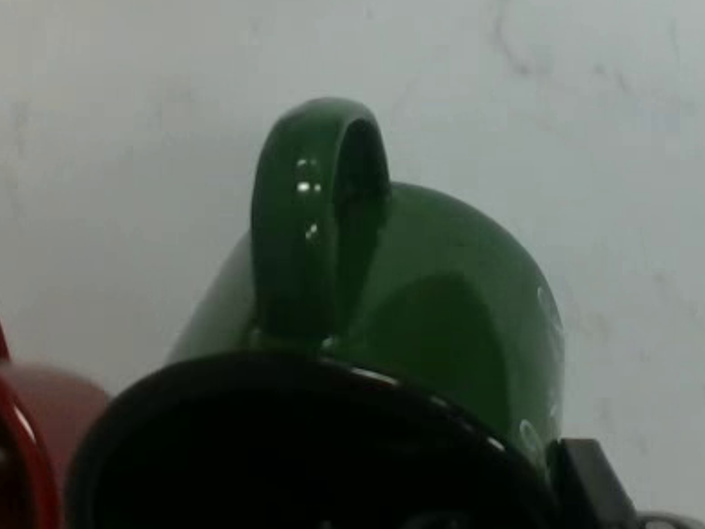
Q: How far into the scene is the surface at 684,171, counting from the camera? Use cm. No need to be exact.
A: Estimated at 34cm.
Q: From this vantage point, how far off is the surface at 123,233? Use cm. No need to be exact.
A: Estimated at 37cm.
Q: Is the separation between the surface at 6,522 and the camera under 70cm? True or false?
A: true
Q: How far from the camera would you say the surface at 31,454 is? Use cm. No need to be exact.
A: Depth: 27cm.
